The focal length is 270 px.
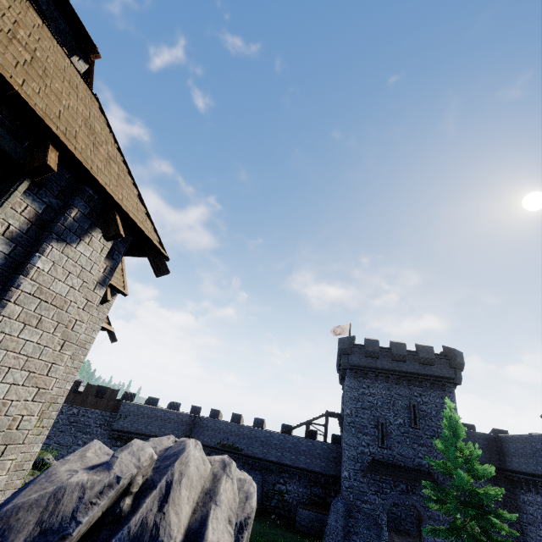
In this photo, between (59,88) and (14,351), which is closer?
(14,351)

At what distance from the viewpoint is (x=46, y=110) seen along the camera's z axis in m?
3.80

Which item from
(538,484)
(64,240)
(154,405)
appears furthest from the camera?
(154,405)

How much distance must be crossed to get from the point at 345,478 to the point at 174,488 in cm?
2449

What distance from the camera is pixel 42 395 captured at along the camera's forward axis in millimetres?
4258

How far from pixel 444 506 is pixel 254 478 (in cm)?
1763

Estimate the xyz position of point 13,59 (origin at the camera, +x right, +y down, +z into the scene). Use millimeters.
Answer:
(-3401, -2796, 3586)

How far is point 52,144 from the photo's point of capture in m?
3.77

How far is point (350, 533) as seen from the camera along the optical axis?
70.9 feet

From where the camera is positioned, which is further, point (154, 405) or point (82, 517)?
point (154, 405)

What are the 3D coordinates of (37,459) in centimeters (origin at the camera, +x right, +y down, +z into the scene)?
(-994, 803, 1155)

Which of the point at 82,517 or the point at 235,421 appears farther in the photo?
the point at 235,421

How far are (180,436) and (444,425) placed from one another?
26.0 meters

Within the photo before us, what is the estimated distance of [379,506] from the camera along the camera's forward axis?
22391 mm

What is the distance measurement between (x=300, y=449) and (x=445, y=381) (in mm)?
15901

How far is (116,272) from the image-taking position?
29.9 feet

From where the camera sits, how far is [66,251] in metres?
4.29

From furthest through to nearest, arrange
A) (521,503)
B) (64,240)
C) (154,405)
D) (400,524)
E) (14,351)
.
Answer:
(154,405) > (400,524) > (521,503) > (64,240) > (14,351)

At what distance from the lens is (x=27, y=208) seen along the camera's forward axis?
3.92 metres

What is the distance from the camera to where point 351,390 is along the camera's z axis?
89.1 feet

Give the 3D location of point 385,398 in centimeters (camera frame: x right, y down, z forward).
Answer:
(1113, 1236, 2628)

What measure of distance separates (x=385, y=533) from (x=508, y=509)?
437 inches

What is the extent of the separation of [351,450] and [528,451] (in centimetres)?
1328
